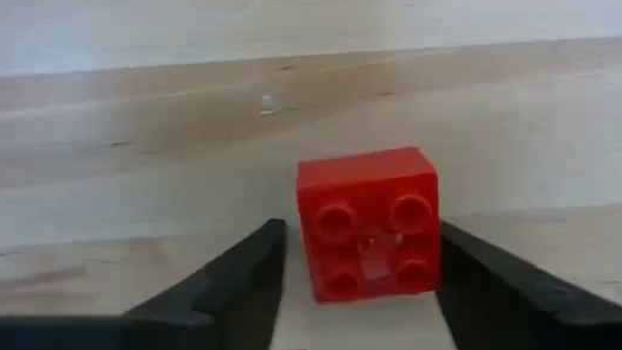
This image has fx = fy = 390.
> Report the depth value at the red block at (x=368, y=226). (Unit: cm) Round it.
8 cm.
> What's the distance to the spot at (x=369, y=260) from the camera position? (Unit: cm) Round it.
9 cm.
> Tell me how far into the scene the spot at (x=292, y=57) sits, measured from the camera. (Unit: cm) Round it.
9 cm.
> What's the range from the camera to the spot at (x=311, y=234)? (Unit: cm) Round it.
9 cm.
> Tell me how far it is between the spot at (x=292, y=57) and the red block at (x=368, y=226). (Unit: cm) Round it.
4 cm.
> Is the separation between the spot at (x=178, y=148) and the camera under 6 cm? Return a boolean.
False
